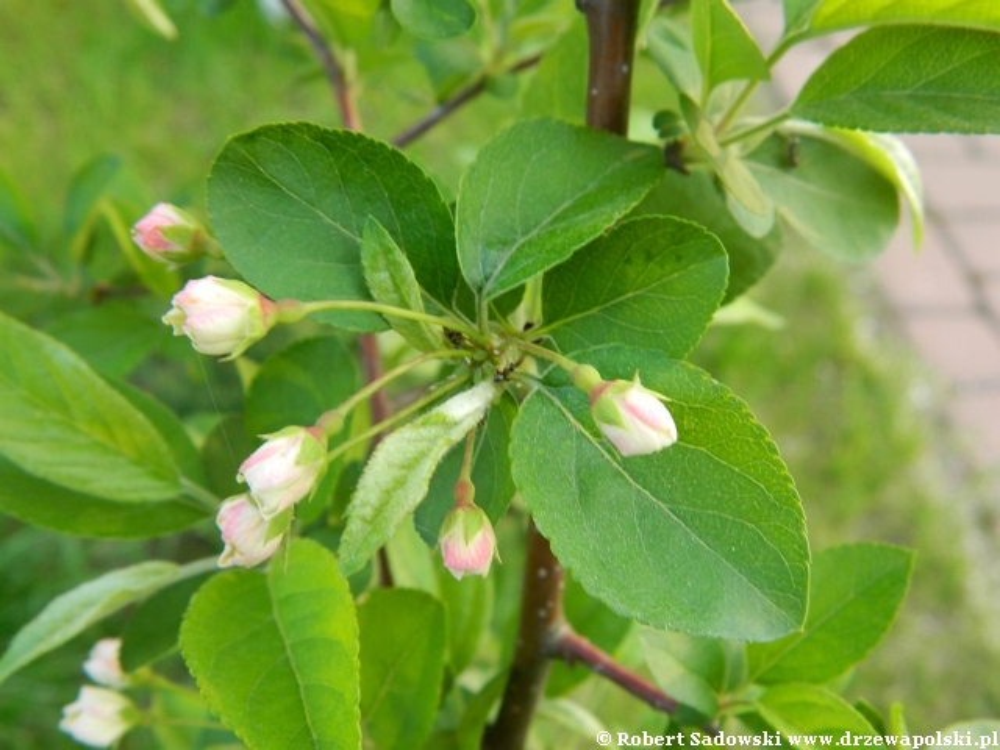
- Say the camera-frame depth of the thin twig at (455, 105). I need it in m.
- 0.343 meters
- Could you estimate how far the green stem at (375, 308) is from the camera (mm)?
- 208 millimeters
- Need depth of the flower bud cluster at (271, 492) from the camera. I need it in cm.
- 20.7 centimeters
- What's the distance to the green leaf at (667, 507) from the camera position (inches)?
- 8.1 inches
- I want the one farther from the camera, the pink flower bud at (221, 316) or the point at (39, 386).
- the point at (39, 386)
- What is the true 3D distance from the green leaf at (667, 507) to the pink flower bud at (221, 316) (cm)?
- 7.0 centimeters
